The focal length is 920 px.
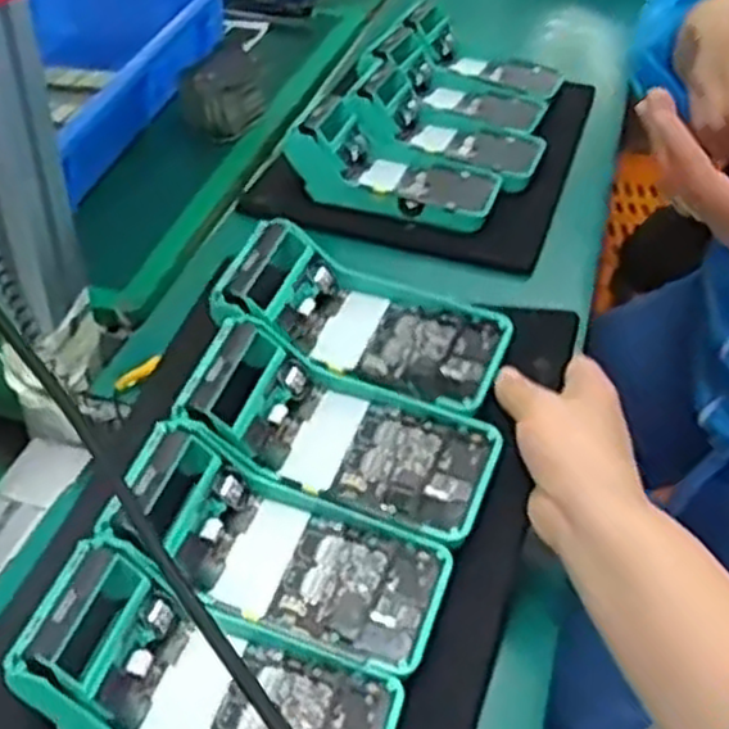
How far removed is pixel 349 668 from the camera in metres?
0.46

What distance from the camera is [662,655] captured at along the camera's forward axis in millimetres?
442

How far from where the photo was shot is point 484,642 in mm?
484

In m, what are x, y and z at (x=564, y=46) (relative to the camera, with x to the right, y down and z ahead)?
(0.232, -0.371, 1.077)

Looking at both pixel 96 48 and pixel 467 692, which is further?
pixel 96 48

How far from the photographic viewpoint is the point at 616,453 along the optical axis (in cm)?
47.9

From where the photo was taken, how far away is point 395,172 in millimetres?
790

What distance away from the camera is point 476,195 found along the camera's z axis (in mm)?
765

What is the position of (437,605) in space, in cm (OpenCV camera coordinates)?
(3.7, 12.2, 47.5)

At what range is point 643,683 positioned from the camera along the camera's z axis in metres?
0.45

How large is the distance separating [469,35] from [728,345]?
0.77m

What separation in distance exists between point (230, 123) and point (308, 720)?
0.54 meters

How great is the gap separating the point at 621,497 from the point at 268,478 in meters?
0.19

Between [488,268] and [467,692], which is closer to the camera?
[467,692]

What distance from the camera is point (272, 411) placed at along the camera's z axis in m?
0.54

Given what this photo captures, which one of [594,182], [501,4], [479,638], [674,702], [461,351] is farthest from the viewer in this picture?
[501,4]

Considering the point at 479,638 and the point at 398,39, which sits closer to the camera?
the point at 479,638

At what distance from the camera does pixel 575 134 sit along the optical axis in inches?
34.50

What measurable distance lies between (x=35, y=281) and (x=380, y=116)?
376 mm

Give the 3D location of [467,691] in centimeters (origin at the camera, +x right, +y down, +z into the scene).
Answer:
(5.1, 16.2, 46.7)

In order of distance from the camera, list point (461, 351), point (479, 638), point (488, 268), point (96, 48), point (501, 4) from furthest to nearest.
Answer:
point (501, 4)
point (96, 48)
point (488, 268)
point (461, 351)
point (479, 638)

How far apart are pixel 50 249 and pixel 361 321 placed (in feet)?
0.64

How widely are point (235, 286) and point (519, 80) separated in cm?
50.9
